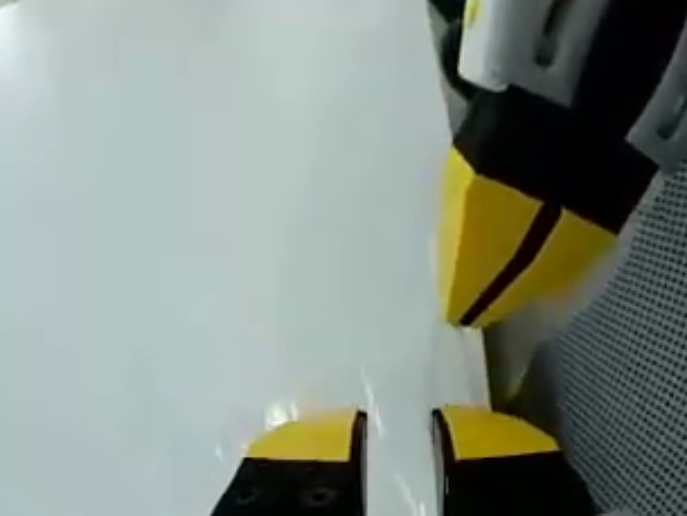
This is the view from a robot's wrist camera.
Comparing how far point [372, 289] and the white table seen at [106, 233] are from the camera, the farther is the white table seen at [106, 233].
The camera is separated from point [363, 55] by 41cm.
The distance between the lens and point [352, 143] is 35cm.
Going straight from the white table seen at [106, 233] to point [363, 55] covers 27cm.
